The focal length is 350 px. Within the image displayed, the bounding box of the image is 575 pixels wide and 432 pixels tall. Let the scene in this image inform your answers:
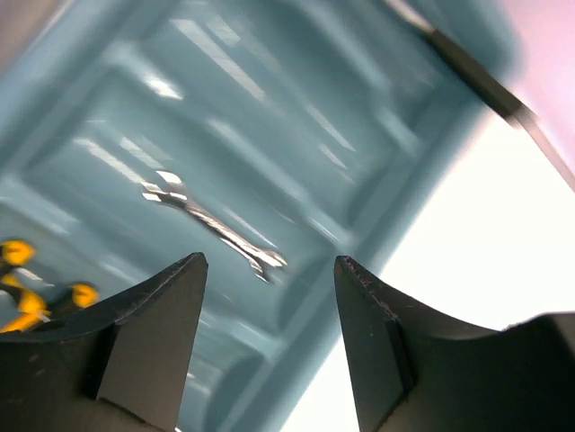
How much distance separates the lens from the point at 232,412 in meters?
0.31

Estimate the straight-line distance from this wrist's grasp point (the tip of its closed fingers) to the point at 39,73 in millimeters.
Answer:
169

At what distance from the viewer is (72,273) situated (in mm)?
287

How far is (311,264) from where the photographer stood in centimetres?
35.2

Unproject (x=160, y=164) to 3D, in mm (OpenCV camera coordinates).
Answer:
(-106, -49, 301)

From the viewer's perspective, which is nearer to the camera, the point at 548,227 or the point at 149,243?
the point at 149,243

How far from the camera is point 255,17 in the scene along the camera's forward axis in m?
0.30

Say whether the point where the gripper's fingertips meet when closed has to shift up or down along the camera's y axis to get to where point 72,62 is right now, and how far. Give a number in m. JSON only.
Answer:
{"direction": "up", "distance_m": 0.114}

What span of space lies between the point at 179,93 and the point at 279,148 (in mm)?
114

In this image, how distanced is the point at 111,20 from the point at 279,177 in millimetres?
152

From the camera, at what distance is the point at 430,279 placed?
1.491 feet

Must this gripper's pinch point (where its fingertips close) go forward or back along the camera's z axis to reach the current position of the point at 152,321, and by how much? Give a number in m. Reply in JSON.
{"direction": "back", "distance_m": 0.057}

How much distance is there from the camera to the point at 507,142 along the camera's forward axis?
1.580 feet

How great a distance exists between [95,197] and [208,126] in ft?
0.38

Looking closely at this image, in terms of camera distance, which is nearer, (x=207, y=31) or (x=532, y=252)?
(x=207, y=31)

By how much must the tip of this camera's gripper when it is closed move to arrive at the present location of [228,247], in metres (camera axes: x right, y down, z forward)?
(-0.047, 0.008, 0.184)

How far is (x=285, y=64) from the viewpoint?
1.050ft

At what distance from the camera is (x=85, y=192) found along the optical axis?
28.1 centimetres

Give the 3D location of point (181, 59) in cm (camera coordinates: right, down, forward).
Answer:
(-8.7, -13.7, 29.6)

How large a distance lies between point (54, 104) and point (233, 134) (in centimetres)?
11.7

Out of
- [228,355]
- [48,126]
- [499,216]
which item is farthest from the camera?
[499,216]

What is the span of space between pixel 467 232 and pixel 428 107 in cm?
19.5

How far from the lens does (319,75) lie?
1.042 ft

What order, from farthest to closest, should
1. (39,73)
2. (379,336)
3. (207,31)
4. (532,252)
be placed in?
(532,252)
(207,31)
(39,73)
(379,336)

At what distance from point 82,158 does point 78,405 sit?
0.858 feet

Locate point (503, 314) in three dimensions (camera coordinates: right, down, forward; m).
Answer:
(0.328, 0.139, 0.519)

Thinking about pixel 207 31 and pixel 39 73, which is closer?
pixel 39 73
